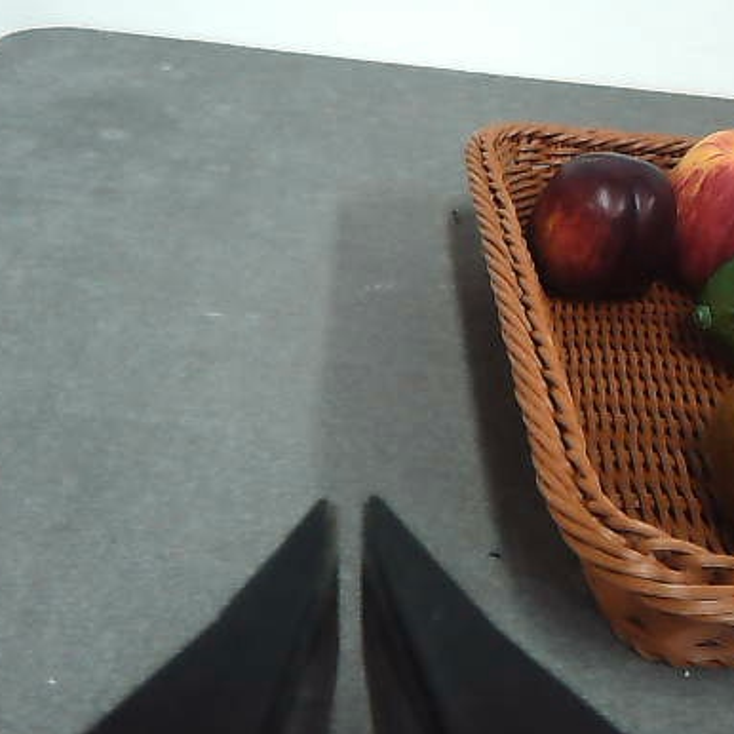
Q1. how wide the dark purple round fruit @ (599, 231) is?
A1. Roughly 6.0 centimetres.

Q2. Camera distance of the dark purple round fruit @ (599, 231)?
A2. About 36.1 centimetres.

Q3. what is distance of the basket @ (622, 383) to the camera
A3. The camera is 33.7 centimetres from the basket @ (622, 383).

